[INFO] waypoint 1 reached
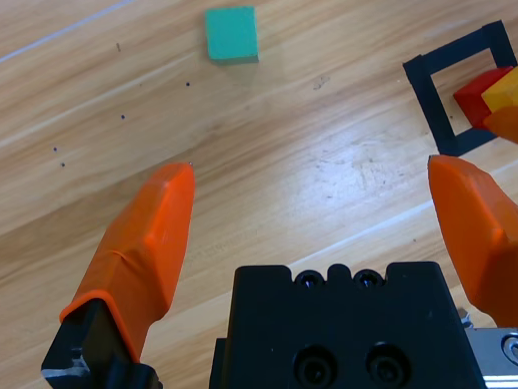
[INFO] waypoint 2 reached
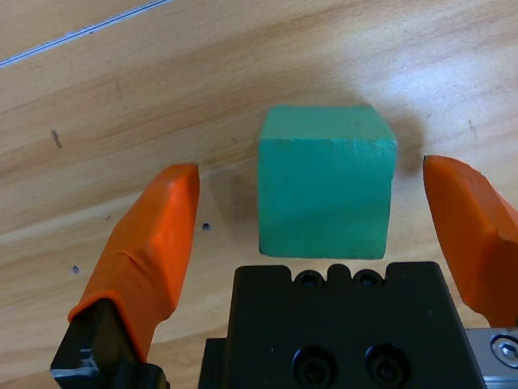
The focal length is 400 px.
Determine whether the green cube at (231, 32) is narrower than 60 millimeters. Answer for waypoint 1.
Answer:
Yes.
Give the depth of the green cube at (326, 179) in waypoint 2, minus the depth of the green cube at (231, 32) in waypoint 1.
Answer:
-202 millimeters.
